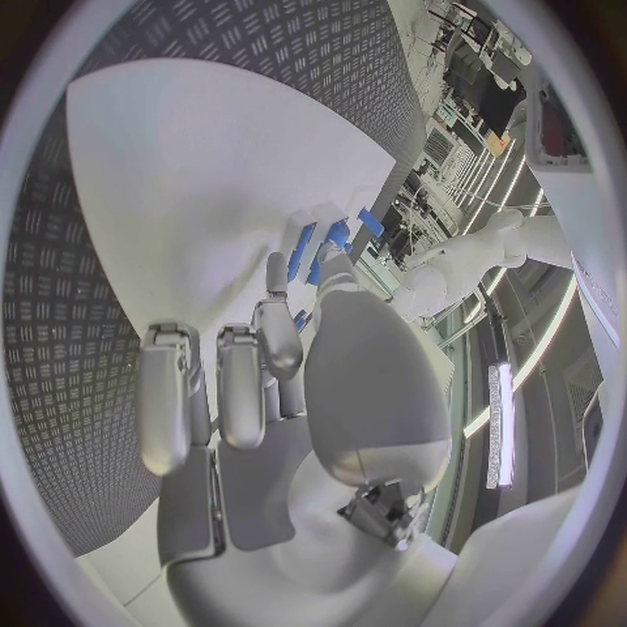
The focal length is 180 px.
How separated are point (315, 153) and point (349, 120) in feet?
0.133

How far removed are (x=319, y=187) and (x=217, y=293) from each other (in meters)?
0.100

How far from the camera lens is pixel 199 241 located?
7.1 centimetres

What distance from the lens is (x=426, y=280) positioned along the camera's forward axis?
31.3cm

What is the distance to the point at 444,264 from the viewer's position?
0.308m

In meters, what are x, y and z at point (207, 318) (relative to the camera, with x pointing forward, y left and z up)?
(0.110, 0.070, -0.003)

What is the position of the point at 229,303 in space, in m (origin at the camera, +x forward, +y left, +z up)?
(0.125, 0.059, 0.005)

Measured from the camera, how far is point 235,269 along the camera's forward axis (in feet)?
0.352

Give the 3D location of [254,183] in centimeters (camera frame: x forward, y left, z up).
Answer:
(7.7, 2.7, 5.2)

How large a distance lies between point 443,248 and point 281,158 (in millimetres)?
400

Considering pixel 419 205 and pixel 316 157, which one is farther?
pixel 419 205

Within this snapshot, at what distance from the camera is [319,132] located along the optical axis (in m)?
0.086

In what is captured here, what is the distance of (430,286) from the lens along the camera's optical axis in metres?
0.311

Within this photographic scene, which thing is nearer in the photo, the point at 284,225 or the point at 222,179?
the point at 222,179

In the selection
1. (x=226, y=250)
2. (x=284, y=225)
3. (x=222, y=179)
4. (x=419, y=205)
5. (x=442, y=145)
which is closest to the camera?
(x=222, y=179)

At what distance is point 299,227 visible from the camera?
0.409 ft

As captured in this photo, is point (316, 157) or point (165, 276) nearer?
point (165, 276)

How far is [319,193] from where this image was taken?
133 mm

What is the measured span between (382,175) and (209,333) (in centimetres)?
30.2

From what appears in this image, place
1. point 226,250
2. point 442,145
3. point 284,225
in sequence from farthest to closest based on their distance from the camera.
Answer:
point 442,145 → point 284,225 → point 226,250

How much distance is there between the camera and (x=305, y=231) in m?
0.127

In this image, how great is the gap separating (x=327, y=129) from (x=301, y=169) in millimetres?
28
